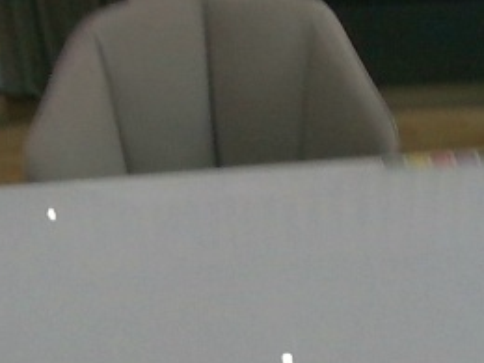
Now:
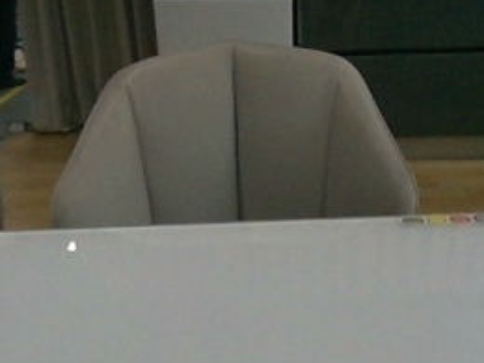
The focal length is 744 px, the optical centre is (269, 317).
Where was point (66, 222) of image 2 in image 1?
[38, 175]
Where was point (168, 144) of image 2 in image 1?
[140, 94]
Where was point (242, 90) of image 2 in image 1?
[214, 35]
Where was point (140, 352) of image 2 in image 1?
[119, 303]
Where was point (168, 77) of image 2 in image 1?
[136, 23]
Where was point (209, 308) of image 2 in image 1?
[188, 256]
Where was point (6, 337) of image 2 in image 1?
out of view
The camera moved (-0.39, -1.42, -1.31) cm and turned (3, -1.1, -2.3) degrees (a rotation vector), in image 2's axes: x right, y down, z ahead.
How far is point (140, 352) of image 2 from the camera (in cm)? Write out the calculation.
Match in image 1: (119, 303)
Lens distortion: small
Corrected for the turn = (119, 303) rotated by (-3, 1.1, 2.3) degrees = (134, 336)
Parallax in y = 336 - 352 = -16 px
Pixels from centre = 336 - 317 = 19 px
Depth = (focal length * move down - pixels from centre * move ahead) / parallax = (744 * (-1.42) - 19 * (-1.31)) / (-16) = (-1056.48 - (-24.89)) / (-16) = -1031.59 / (-16) = 64.5 cm
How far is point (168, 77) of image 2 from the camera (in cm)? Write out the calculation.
Match in image 1: (136, 23)
Lens distortion: small
Corrected for the turn = (136, 23) rotated by (-3, 1.1, 2.3) degrees = (164, 63)
Parallax in y = 63 - 77 = -14 px
Pixels from centre = 63 - 317 = -254 px
Depth = (focal length * move down - pixels from centre * move ahead) / parallax = (744 * (-1.42) - (-254) * (-1.31)) / (-14) = (-1056.48 - 332.74) / (-14) = -1389.22 / (-14) = 99.2 cm
